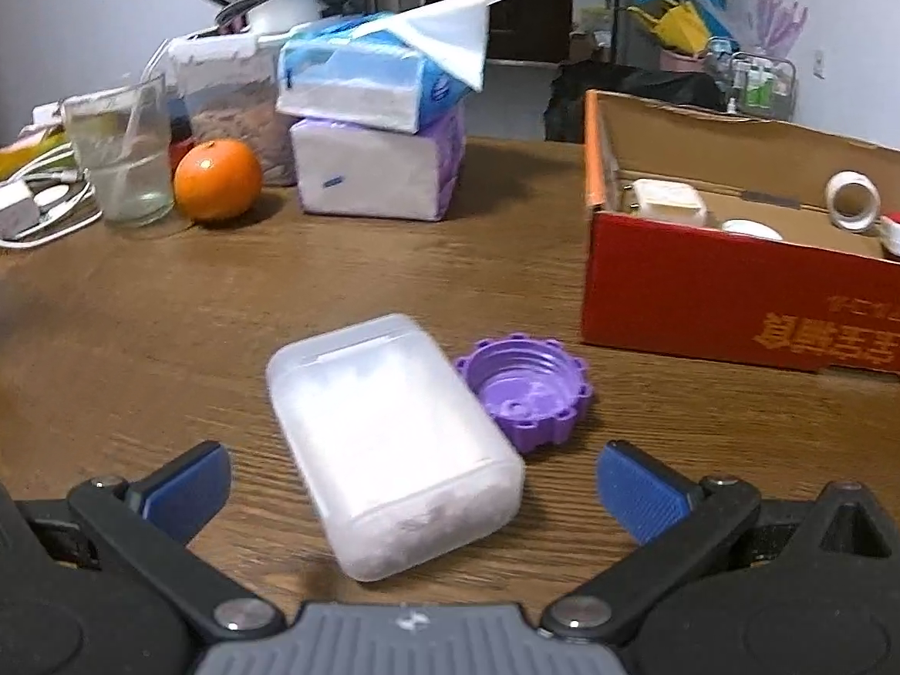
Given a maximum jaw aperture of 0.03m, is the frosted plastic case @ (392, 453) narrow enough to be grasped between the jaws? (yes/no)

No

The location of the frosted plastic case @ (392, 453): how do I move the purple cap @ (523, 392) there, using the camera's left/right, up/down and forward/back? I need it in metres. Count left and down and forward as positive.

0.050, 0.011, -0.050

